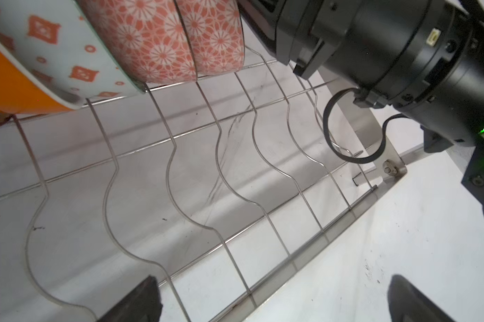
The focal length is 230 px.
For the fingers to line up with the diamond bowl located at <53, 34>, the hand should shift 9.7 centimeters to the left.
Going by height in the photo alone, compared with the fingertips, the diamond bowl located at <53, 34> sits higher.
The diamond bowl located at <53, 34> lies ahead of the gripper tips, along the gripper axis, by 5.5 centimeters.
